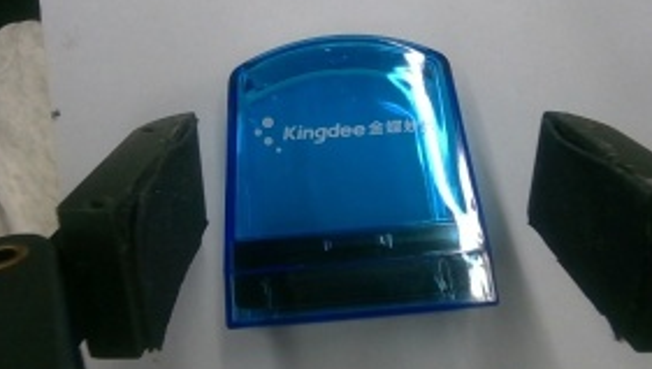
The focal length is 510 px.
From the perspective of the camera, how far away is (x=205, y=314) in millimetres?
110

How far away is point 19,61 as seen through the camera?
25.8 cm

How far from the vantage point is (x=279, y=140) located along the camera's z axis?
0.102 meters

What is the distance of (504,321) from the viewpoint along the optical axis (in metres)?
0.110

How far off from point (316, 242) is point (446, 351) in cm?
3.8

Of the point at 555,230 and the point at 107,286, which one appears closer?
the point at 107,286

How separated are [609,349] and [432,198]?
0.171 ft

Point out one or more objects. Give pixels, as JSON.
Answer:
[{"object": "blue see-through case", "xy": [351, 182]}]

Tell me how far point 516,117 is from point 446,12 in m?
0.033

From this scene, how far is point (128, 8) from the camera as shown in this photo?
0.130m

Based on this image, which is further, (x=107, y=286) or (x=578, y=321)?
(x=578, y=321)

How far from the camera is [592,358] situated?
0.108 meters

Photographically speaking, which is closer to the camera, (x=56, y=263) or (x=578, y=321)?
(x=56, y=263)

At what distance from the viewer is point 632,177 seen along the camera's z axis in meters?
0.071

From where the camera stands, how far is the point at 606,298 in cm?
7.8

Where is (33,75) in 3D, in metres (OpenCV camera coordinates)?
(-0.148, -0.055, 0.252)

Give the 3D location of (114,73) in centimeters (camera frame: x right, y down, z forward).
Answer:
(-5.3, -2.8, 12.5)

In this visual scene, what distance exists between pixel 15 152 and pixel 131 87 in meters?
0.145
